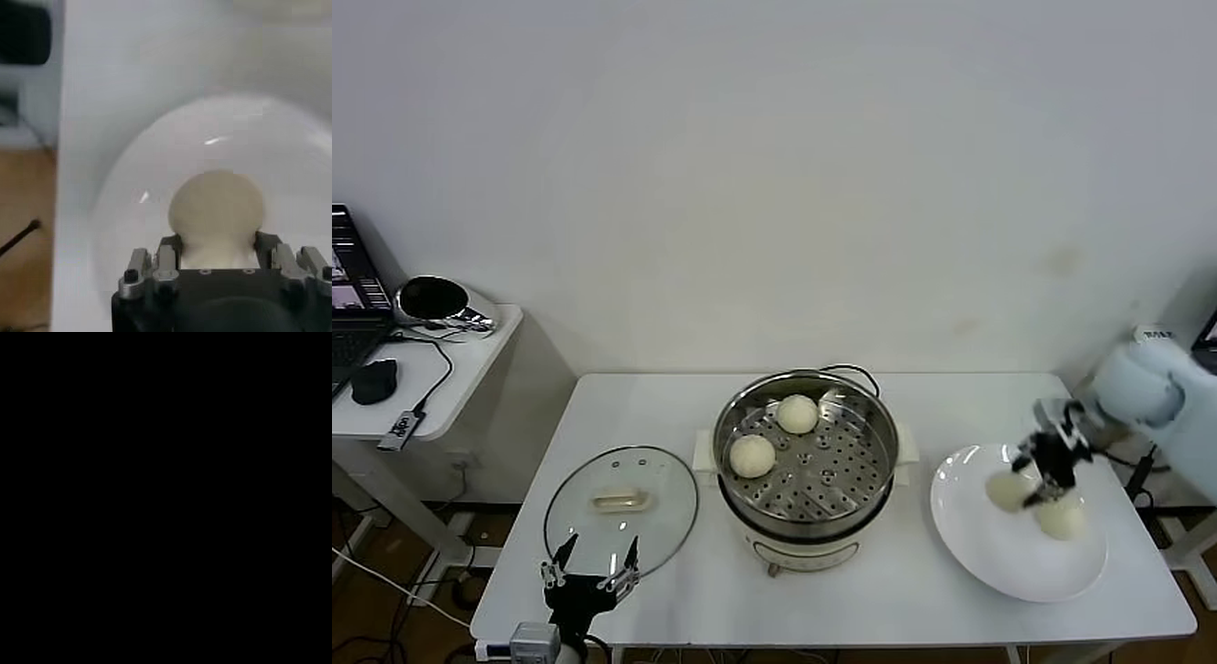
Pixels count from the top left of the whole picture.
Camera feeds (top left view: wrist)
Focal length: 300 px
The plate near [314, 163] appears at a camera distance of 0.309 metres.
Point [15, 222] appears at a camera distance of 1.089 metres.
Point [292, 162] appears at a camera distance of 0.315 metres.
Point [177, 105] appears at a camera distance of 0.341 metres.
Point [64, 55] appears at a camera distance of 0.353 metres.
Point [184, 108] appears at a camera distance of 0.310 metres.
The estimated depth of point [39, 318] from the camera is 1.071 metres.
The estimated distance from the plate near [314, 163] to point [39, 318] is 1.095 metres.
